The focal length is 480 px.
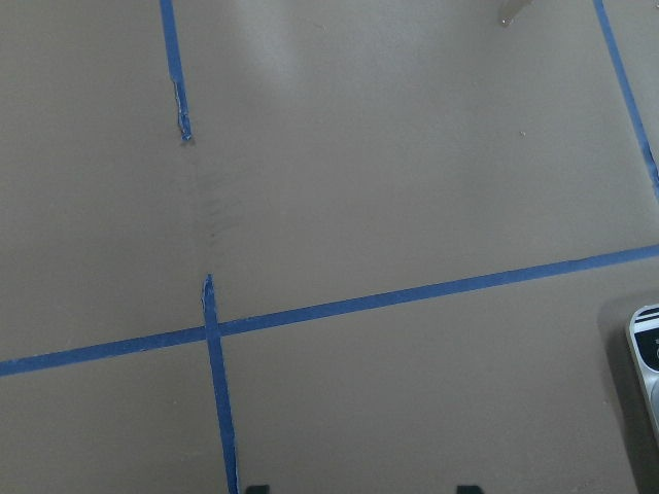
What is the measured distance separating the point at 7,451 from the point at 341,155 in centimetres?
31.9

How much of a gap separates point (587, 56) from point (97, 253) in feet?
1.509

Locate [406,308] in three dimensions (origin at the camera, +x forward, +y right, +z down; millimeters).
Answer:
(377, 60, 46)

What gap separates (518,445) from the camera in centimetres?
36.7

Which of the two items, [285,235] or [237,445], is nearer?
[237,445]

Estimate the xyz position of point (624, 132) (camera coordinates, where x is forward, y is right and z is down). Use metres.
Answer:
(0.434, 0.268, -0.107)

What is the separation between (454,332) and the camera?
0.378 meters

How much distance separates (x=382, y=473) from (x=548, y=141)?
0.310 meters

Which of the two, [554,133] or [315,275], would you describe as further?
[554,133]

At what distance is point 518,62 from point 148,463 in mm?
447

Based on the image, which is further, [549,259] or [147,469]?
[549,259]

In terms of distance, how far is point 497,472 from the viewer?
0.361 meters

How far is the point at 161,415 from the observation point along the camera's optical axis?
1.108ft

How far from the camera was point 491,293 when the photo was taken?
38.8 centimetres

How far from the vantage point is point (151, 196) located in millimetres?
366

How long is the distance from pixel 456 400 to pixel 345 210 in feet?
0.562

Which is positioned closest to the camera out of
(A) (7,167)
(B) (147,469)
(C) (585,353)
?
(B) (147,469)

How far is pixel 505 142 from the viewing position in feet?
1.367

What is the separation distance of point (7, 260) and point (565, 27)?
1.684ft

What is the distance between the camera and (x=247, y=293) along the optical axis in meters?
0.362

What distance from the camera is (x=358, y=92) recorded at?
407 millimetres

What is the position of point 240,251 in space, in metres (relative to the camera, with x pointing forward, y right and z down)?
(0.368, -0.069, 0.001)

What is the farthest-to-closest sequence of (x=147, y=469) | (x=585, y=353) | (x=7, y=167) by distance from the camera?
(x=585, y=353) > (x=7, y=167) > (x=147, y=469)
